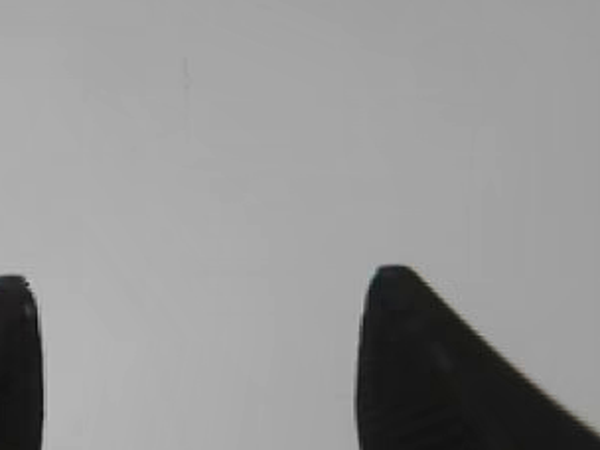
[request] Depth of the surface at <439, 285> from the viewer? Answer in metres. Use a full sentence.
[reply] The surface at <439, 285> sits 0.365 metres from the camera.
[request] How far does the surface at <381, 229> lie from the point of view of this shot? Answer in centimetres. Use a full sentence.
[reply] From where the picture was taken, the surface at <381, 229> is about 37.8 centimetres away.
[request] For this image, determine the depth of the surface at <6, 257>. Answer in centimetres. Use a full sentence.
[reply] The estimated depth of the surface at <6, 257> from the camera is 36.6 centimetres.
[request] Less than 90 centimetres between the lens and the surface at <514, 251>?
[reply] Yes
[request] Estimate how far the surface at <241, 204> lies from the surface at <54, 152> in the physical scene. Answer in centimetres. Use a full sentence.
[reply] A string stretched from the surface at <54, 152> to the surface at <241, 204> would measure 8.3 centimetres.
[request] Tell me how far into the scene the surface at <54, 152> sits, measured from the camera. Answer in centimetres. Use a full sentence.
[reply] The distance from the camera to the surface at <54, 152> is 39.4 centimetres.
